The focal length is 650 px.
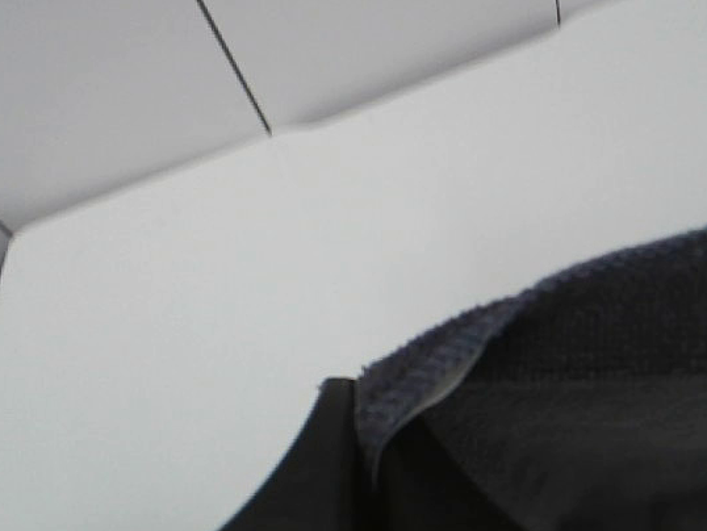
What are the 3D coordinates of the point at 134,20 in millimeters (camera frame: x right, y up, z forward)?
(-227, 255, 677)

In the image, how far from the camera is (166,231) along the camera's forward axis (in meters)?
0.759

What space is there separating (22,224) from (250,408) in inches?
18.34

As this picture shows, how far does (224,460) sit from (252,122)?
1.388 ft

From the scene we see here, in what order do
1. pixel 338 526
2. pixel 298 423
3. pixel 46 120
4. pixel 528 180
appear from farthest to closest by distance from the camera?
pixel 46 120 > pixel 528 180 > pixel 298 423 > pixel 338 526

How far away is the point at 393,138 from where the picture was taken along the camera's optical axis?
744mm

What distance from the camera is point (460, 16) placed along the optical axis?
75.2 centimetres

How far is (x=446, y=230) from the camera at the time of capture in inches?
24.70

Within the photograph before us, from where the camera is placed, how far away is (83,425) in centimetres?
61.1

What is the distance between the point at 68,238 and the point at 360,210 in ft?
1.265

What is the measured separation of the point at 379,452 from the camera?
91mm

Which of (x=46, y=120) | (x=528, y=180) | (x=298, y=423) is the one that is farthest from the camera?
(x=46, y=120)

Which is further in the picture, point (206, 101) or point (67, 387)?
point (206, 101)

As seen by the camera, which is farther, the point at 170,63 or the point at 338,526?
the point at 170,63

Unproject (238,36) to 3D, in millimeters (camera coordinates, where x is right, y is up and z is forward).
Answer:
(-127, 253, 716)

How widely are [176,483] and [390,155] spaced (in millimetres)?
400

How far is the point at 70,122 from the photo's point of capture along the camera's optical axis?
0.747 metres

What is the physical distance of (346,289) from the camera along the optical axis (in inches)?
24.25

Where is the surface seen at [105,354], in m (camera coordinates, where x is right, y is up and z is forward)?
(-0.250, -0.089, 0.661)

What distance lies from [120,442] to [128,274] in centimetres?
21.2

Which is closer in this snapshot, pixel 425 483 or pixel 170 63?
pixel 425 483

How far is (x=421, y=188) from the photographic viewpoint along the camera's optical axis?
676 millimetres

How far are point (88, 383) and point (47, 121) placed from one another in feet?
1.008
